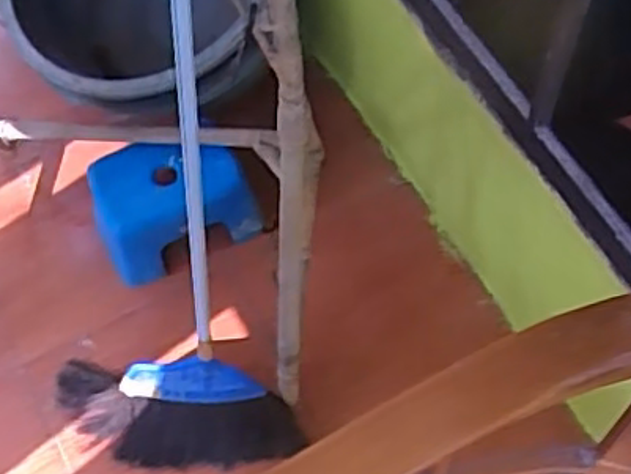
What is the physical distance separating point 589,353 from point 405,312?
0.930m

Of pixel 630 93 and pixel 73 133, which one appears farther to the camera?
pixel 630 93

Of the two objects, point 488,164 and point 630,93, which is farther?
point 630,93

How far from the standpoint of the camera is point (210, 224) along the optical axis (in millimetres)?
1680

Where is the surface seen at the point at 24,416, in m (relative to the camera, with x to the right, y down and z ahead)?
(-0.518, 0.320, 1.605)

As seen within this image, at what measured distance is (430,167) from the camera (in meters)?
1.701

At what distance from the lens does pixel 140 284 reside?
1.676 meters

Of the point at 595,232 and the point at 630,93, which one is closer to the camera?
the point at 595,232

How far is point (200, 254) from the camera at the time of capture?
1.586 m

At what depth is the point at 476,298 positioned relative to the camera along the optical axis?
5.457 ft

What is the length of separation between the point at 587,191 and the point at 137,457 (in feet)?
2.857

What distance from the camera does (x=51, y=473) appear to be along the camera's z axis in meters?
1.542

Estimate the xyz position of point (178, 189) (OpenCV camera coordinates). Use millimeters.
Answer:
(-241, -83, 1589)

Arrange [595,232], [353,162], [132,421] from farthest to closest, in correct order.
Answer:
[353,162] → [132,421] → [595,232]

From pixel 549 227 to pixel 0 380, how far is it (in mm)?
1031

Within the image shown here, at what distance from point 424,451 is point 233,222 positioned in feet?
3.128

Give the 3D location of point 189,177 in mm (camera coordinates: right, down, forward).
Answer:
(-212, -100, 1520)

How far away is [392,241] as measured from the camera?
1.741 metres

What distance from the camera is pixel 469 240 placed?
168.0 cm

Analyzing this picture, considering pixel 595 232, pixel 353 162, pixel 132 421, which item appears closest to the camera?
pixel 595 232

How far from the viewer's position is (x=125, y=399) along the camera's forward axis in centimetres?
154.8

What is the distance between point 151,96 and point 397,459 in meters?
1.002

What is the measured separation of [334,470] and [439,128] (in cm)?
97.5
